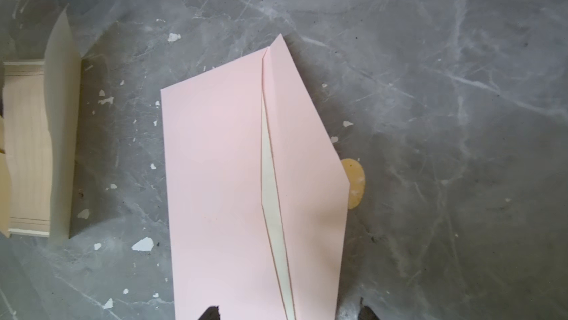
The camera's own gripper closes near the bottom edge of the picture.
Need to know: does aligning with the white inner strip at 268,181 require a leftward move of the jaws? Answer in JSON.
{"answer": true}
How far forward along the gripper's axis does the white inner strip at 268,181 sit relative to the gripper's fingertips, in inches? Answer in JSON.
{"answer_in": 3.6}
